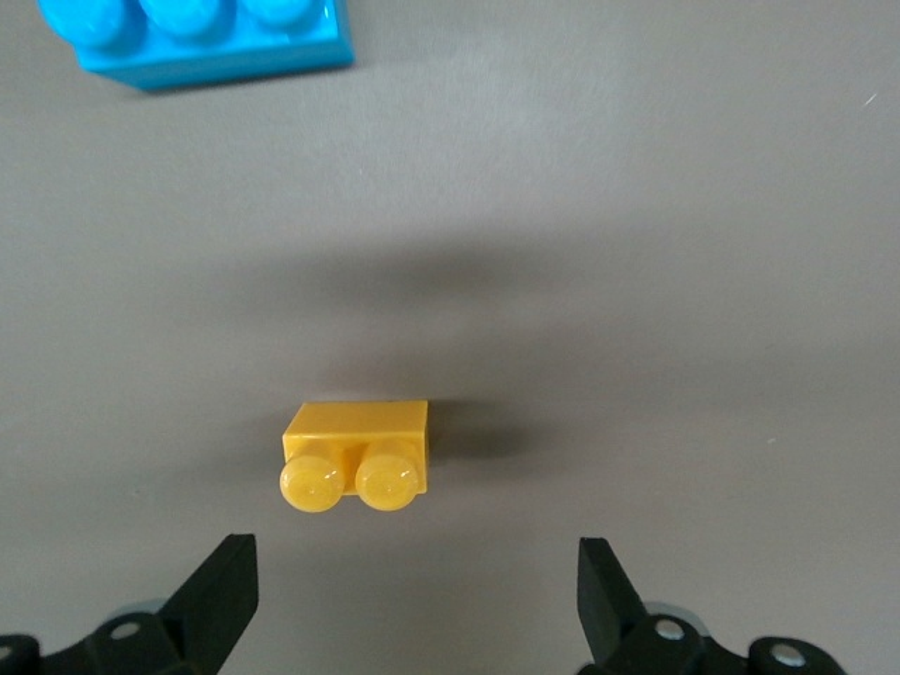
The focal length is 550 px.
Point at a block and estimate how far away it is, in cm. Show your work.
Location: (142, 42)
Edge pixels: (72, 45), (350, 45)
Apparent span = 350 - 72 = 278 px
Real span ~ 9.3 cm
Depth = focal length * real span / apparent span = 550 * 9.3 / 278 = 18.4 cm
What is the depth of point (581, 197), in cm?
24.8
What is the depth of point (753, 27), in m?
0.230
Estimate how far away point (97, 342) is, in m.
0.260
